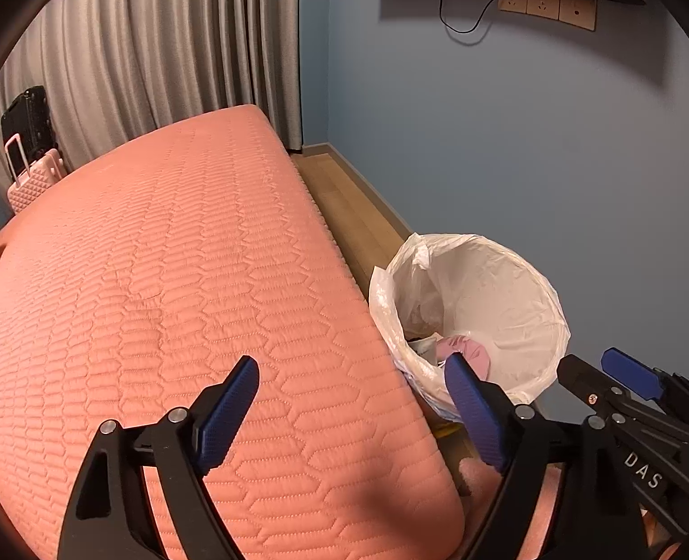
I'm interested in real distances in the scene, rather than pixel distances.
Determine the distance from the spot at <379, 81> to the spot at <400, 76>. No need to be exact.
About 6 in
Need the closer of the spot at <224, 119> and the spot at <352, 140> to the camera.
The spot at <224, 119>
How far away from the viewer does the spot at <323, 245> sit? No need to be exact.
About 15 in
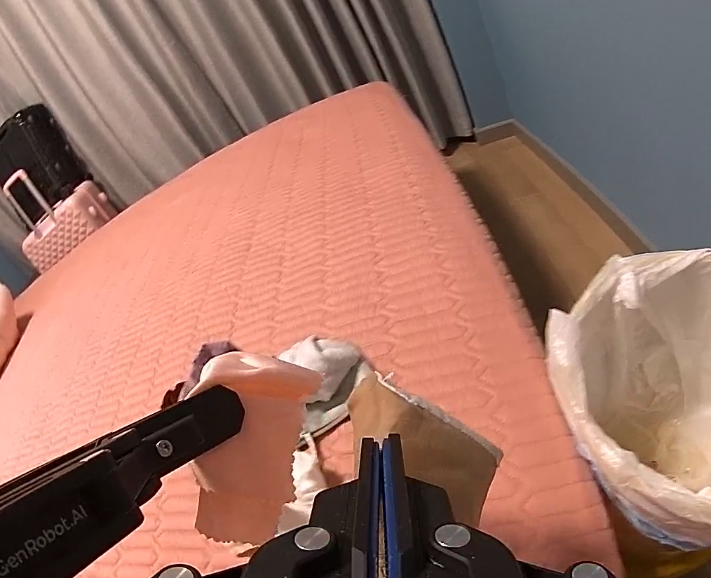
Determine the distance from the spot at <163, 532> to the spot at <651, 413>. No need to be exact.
About 22 in
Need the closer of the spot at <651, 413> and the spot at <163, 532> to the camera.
The spot at <163, 532>
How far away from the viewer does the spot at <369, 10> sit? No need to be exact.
About 56 in
